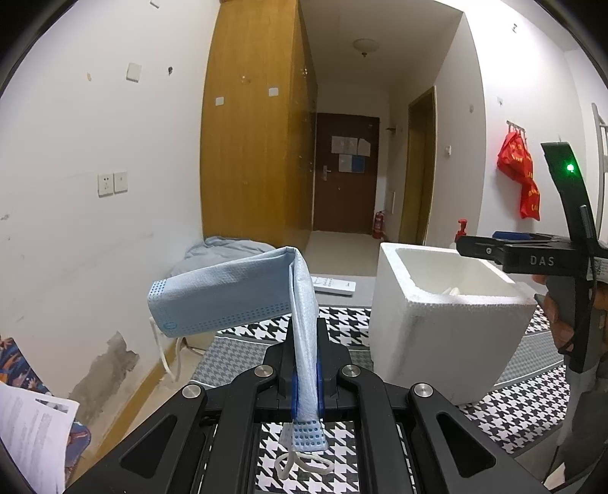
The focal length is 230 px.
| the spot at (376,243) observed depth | 3.57m |
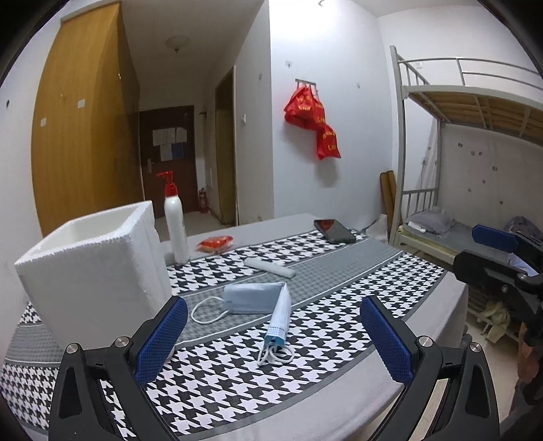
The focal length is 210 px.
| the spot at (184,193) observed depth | 3.63m |
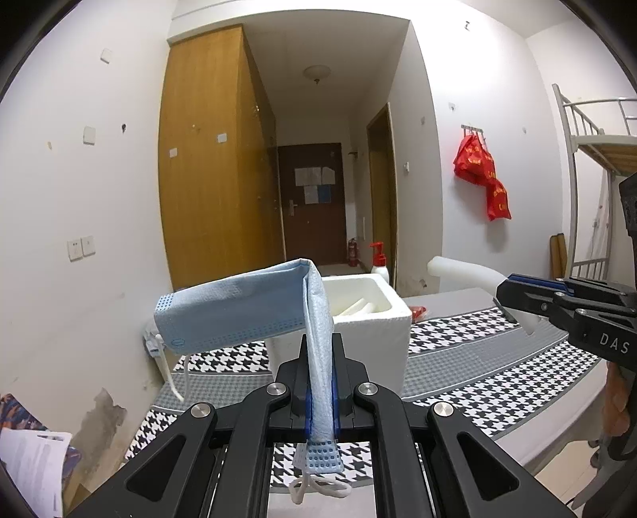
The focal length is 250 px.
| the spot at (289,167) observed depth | 3.72m |
